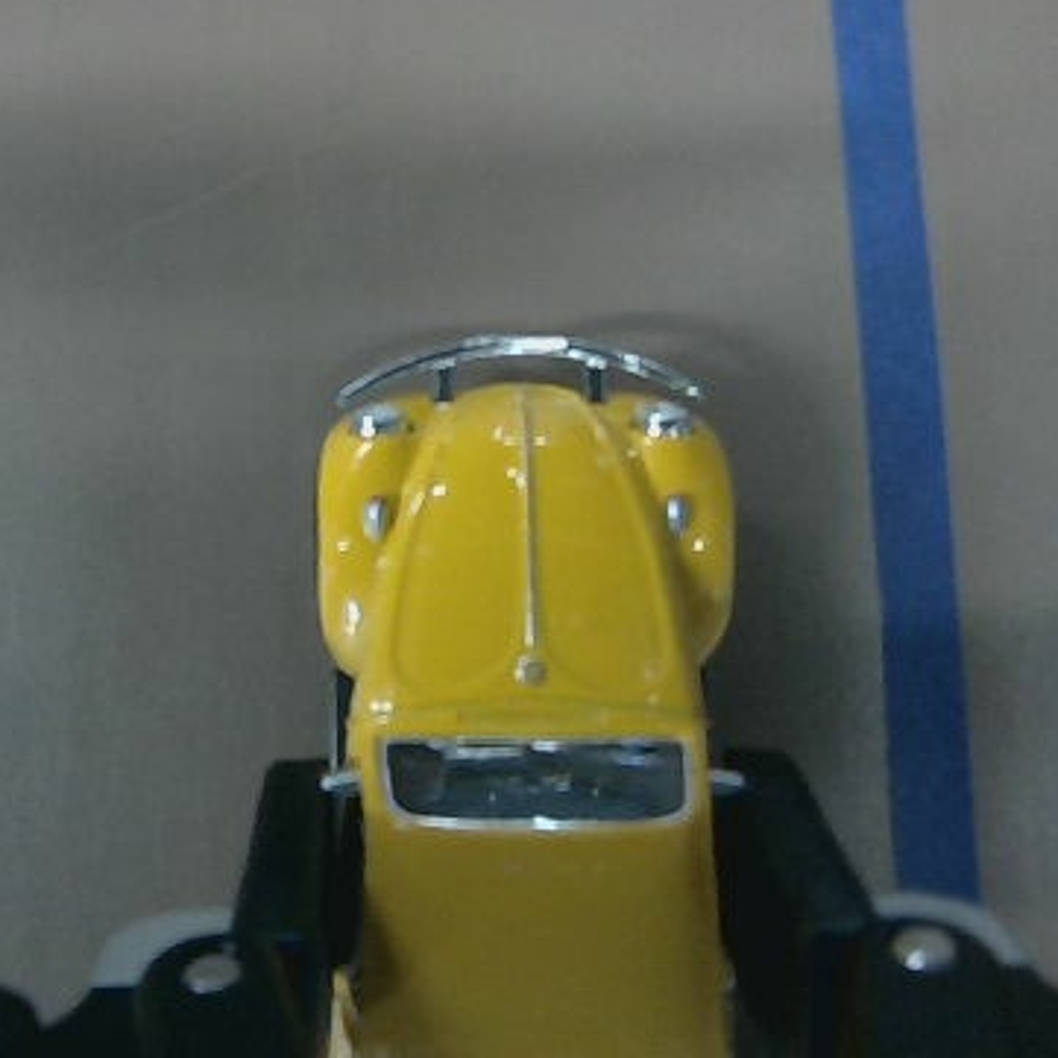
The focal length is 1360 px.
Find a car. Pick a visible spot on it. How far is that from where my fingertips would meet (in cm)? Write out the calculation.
Where the fingertips would meet: at (523, 847), depth ≈ 16.0 cm
Car: at (523, 531), depth ≈ 14.8 cm
Forward = object depth - fingertip depth = 14.8 - 16.0 = -1.2 cm
Right of the fingertips ≈ -0.1 cm
Down from the fingertips ≈ -3.9 cm
Distance = sqrt(forward^2 + right^2 + down^2) = sqrt((-1.2)^2 + (-0.1)^2 + (-3.9)^2) = 4.1 cm
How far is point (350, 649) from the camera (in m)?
0.153
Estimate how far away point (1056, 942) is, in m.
0.172
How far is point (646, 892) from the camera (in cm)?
13.2
